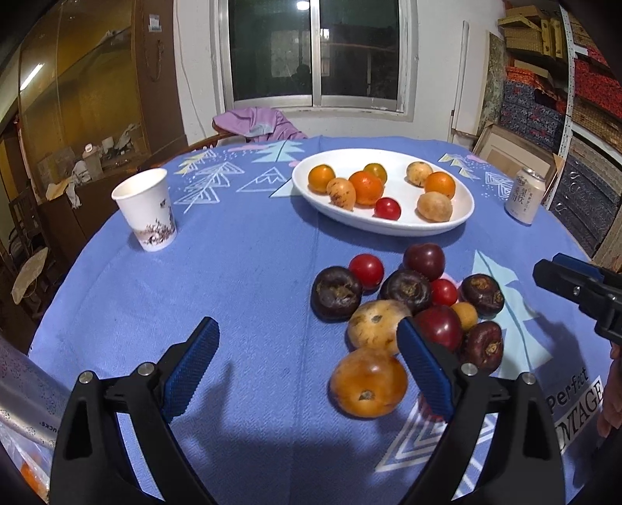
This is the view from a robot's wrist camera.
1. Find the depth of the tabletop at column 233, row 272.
The camera is 8.8 inches from the tabletop at column 233, row 272.
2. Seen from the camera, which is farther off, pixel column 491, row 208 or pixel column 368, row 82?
Pixel column 368, row 82 is deeper.
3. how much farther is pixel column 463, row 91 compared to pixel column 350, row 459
Around 34.6 inches, I think.
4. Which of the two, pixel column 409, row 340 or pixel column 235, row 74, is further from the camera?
pixel column 235, row 74
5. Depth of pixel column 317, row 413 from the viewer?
The camera is 5.0 inches from pixel column 317, row 413.
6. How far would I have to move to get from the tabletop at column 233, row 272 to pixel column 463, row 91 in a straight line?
Around 65.3 inches, point to point.
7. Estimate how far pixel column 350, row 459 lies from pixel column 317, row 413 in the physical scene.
Somewhere around 1.5 inches.
